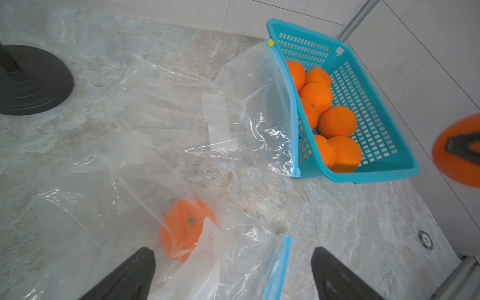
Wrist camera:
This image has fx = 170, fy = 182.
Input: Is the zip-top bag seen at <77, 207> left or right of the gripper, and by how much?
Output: To be in line with the zip-top bag seen at <77, 207>, the fingertips should slide 0.198 meters to the left.
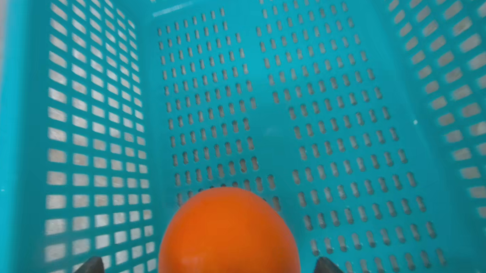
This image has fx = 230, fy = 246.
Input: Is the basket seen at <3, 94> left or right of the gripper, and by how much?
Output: To be in line with the basket seen at <3, 94>, the fingertips should slide 0.097 meters to the left.
